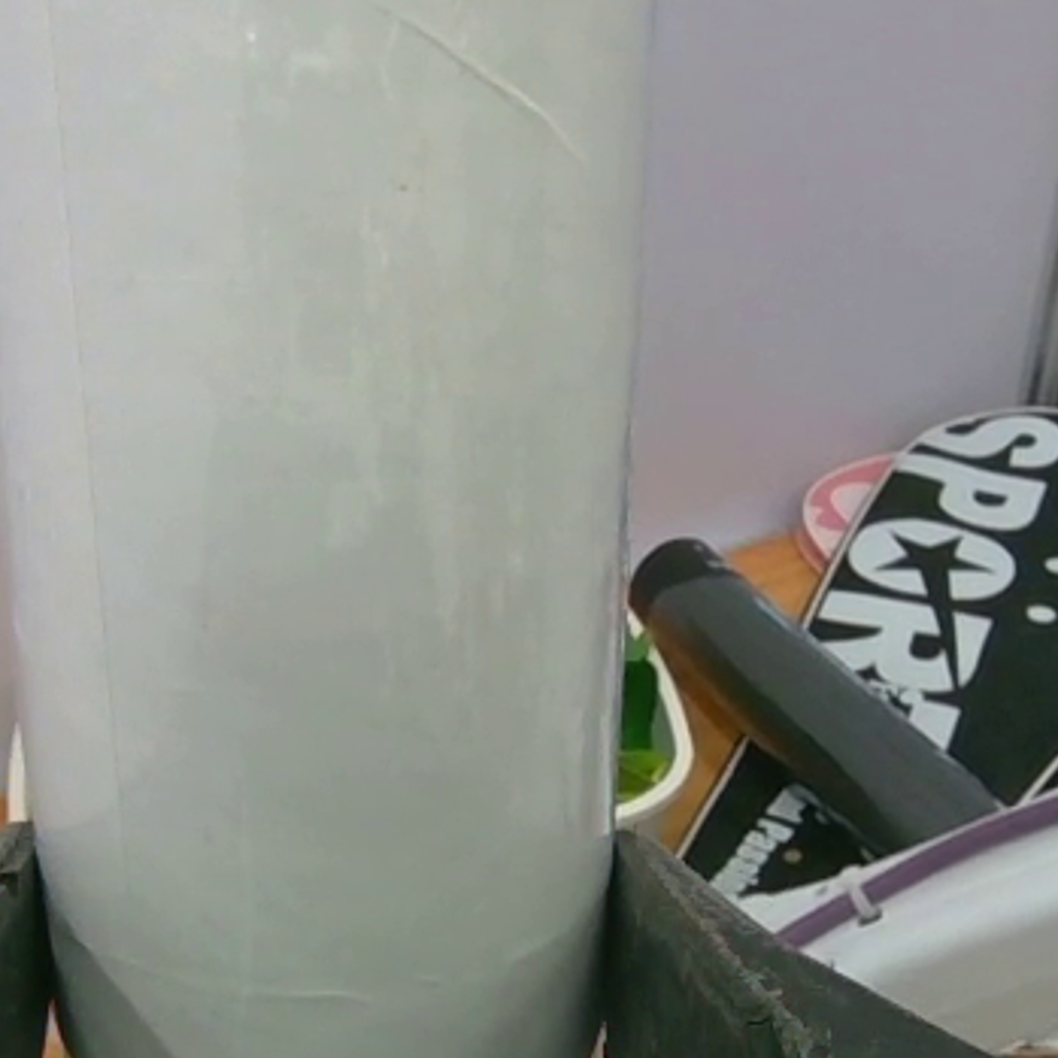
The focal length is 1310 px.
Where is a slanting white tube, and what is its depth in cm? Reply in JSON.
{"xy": [298, 153], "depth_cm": 9.4}
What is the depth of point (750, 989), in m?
0.097
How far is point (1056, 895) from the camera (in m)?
0.347
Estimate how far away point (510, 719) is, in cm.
11.3
